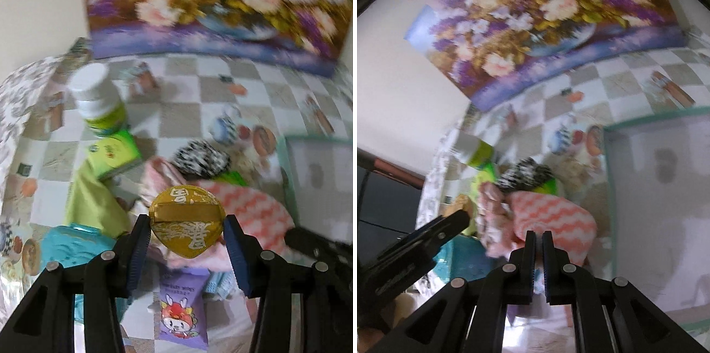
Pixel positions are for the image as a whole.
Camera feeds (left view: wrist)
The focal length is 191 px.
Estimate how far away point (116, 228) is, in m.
0.179
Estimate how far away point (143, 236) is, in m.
0.103
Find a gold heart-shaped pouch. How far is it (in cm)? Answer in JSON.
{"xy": [186, 221], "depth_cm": 11.9}
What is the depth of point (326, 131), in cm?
27.9
